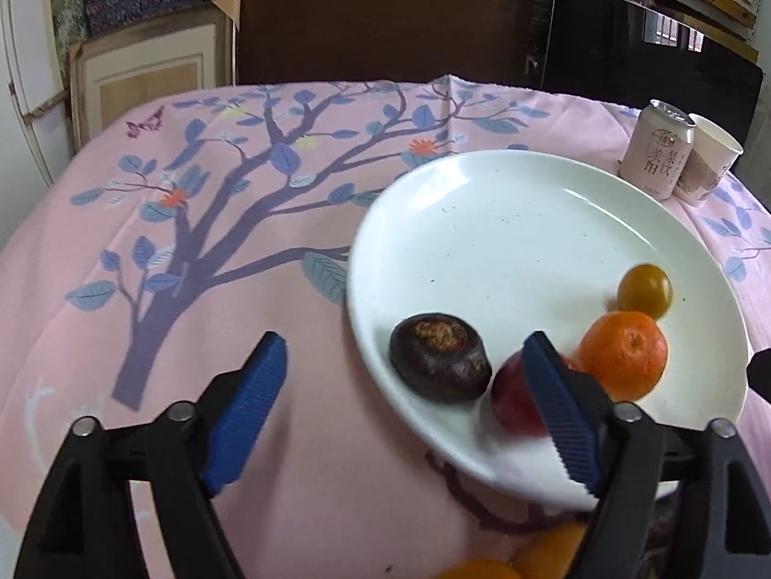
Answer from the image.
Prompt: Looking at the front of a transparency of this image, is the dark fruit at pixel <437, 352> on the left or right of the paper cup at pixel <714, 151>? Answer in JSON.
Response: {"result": "left"}

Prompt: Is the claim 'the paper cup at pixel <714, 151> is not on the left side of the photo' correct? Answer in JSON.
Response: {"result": "yes"}

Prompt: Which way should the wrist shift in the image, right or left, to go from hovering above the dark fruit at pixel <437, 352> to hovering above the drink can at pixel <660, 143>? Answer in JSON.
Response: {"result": "right"}

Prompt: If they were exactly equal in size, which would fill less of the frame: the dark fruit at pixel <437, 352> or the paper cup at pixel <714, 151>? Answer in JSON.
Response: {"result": "the paper cup"}

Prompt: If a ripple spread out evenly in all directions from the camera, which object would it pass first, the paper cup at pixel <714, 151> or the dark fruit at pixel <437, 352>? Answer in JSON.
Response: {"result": "the dark fruit"}

